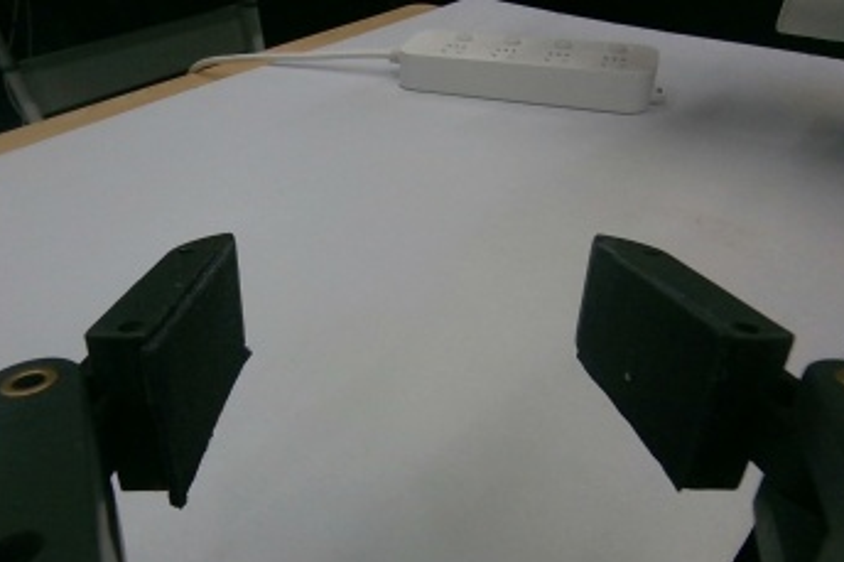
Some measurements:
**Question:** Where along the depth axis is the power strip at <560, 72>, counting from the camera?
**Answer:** Maybe 40.6 centimeters.

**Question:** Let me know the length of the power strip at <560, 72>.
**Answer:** Estimated 20.1 centimeters.

